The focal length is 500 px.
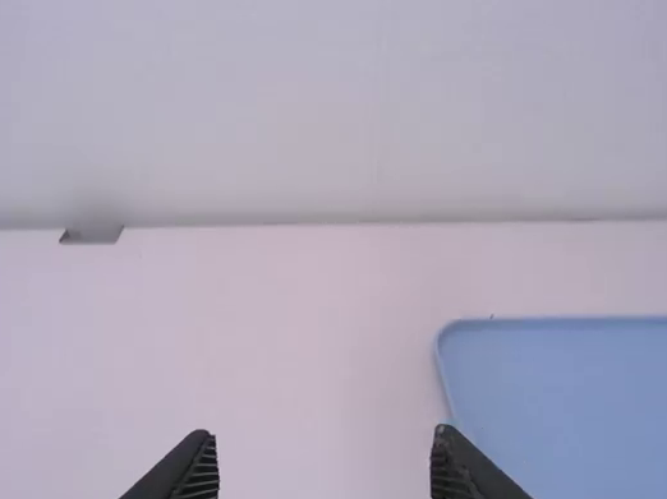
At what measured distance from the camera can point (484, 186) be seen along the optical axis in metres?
0.58

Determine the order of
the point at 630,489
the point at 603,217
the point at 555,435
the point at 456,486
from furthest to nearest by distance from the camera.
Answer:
the point at 603,217 → the point at 555,435 → the point at 630,489 → the point at 456,486

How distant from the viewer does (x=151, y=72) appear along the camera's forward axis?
500 millimetres

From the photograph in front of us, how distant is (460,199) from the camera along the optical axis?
59.4cm

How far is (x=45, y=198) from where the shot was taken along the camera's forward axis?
570mm

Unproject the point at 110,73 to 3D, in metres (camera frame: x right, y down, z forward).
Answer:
(-0.223, -0.176, 0.499)

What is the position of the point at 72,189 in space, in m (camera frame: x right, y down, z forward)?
(-0.299, -0.069, 0.566)

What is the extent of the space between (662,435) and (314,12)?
1.479 feet

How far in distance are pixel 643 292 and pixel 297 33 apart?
1.374ft

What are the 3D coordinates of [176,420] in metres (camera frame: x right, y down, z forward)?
(-0.114, 0.125, 0.357)

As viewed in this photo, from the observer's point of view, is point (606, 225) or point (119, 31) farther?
point (606, 225)

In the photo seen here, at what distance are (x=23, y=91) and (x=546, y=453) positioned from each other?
574mm

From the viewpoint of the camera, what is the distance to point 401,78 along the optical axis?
514mm

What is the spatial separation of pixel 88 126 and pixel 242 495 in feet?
1.35

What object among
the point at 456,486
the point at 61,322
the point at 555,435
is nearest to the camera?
the point at 456,486

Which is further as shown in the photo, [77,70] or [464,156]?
[464,156]

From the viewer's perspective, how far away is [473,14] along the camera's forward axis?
483mm

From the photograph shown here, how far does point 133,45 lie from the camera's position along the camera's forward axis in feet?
1.59

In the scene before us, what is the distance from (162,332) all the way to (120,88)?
0.26 m

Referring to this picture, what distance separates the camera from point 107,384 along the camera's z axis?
1.254 feet

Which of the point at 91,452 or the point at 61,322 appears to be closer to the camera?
the point at 91,452

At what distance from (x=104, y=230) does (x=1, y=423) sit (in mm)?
288

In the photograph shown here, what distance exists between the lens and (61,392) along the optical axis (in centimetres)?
37.5
